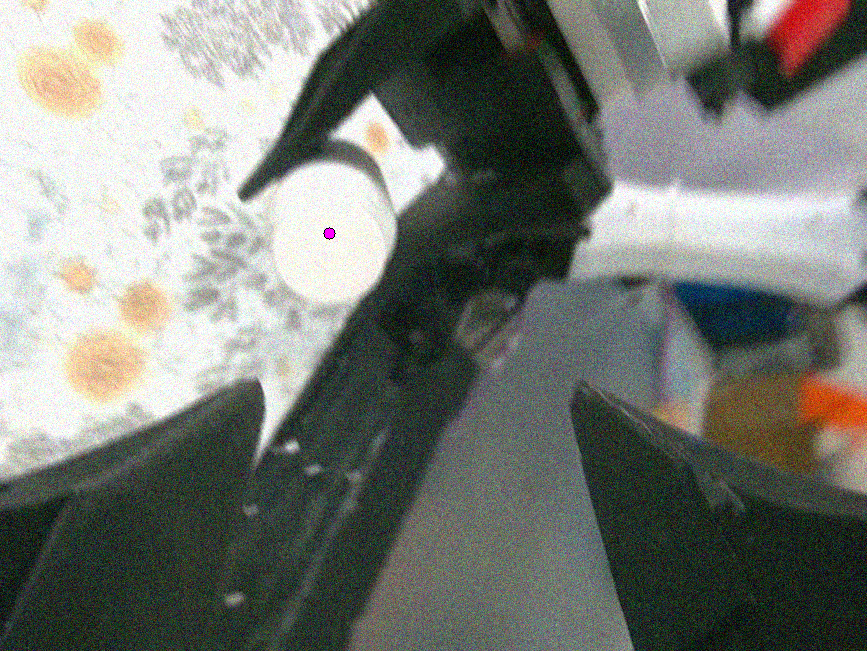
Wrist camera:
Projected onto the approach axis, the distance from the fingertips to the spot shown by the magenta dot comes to 5.7 centimeters.
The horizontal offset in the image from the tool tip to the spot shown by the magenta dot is 3.0 centimeters to the left.
